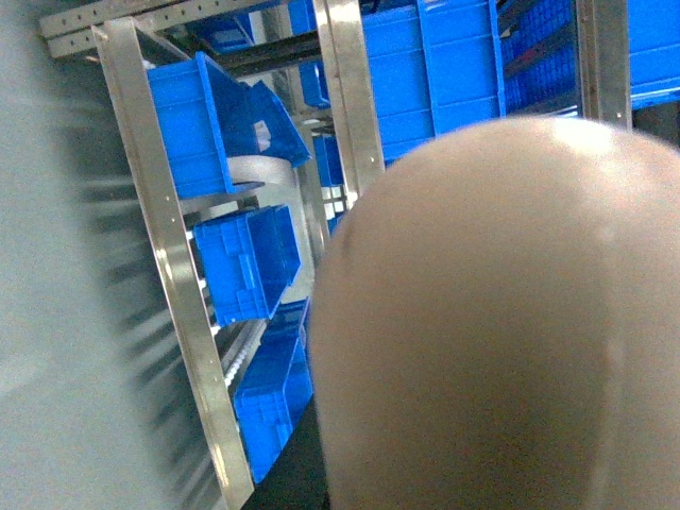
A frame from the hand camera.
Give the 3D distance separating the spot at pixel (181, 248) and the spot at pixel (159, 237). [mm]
about 66mm
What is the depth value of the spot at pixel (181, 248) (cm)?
about 117cm
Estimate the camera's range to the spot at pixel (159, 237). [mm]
about 1170mm
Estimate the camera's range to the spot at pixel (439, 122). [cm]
about 105cm
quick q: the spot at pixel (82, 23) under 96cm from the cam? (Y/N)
N
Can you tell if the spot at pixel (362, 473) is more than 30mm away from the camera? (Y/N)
Y
